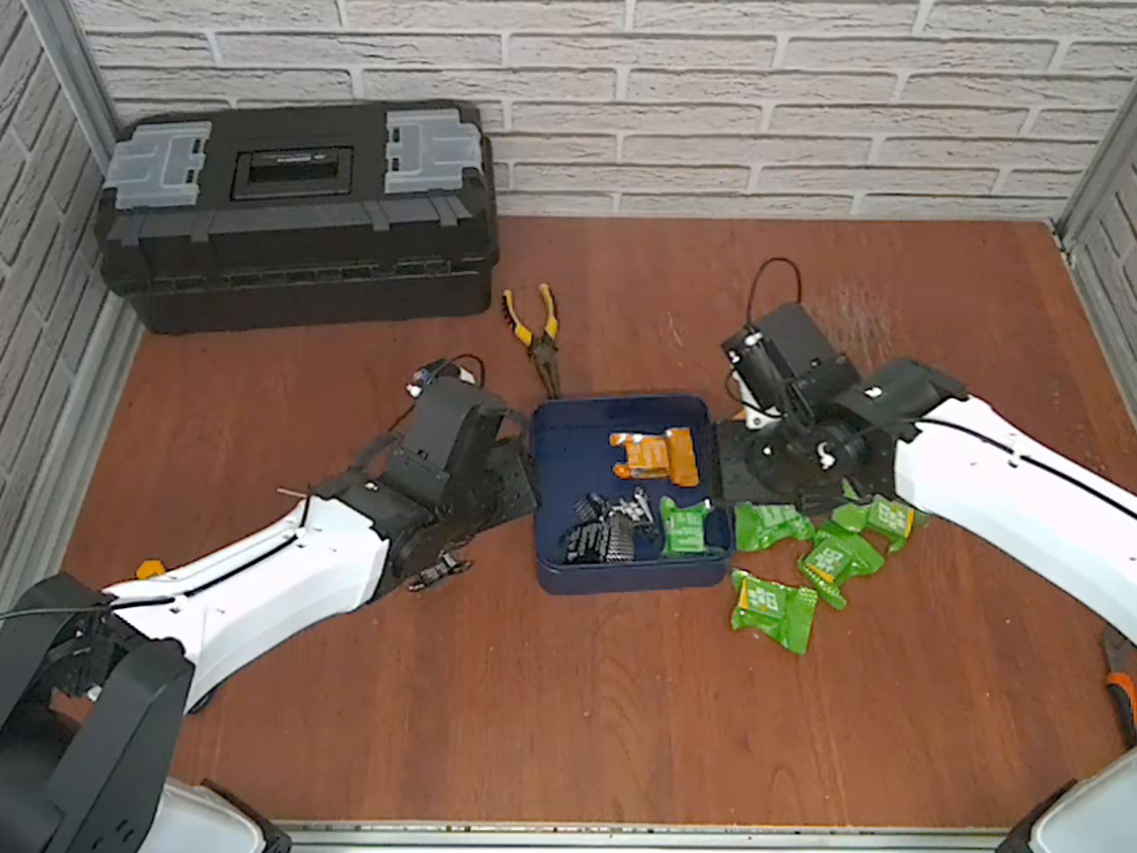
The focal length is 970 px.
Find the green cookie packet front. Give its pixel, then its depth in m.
(833, 559), 0.927 m
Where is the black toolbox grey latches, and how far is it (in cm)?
(322, 211), 99.9 cm
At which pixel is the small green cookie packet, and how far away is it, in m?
(686, 526), 0.942 m
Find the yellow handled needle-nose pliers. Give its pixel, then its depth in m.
(544, 345), 1.103 m
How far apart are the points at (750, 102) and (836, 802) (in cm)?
73.5
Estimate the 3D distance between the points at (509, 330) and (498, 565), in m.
0.283
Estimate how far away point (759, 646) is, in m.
0.899
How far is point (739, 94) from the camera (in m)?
1.134
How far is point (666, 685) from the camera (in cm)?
87.2
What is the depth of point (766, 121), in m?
1.161
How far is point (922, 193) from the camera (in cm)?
124.5
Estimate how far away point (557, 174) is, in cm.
121.7
